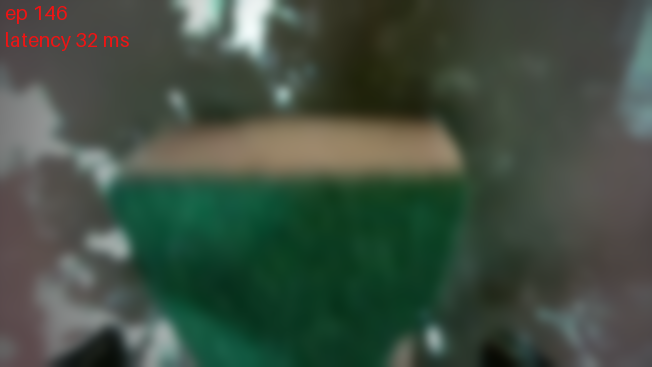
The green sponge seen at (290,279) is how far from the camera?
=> 81 mm
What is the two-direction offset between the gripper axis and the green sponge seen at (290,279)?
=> left 1 mm, then up 21 mm
